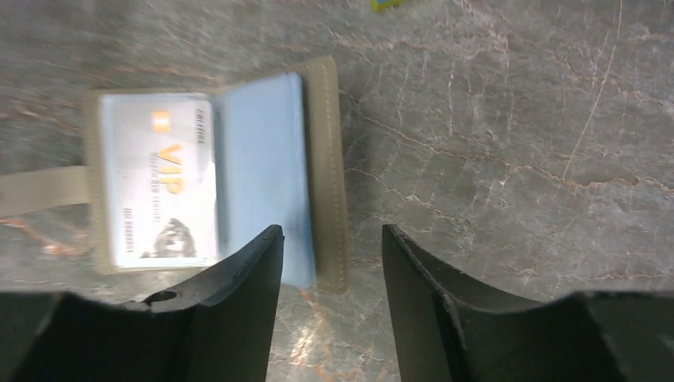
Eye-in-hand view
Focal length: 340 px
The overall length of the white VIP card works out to 9.5 cm.
